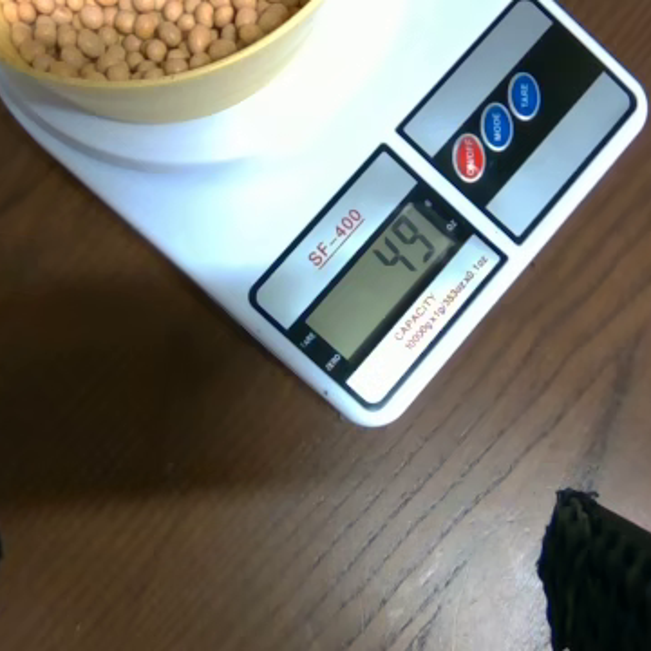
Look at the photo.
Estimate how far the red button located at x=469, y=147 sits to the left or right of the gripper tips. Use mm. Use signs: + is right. 63
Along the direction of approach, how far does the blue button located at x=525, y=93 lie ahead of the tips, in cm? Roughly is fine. 14
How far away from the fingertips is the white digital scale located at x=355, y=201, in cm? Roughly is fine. 12
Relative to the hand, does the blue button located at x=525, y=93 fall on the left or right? right
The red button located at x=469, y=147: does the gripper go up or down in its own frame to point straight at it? up
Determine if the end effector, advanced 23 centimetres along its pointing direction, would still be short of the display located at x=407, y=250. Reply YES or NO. NO
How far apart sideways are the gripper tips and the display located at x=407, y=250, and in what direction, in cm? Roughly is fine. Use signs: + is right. 4
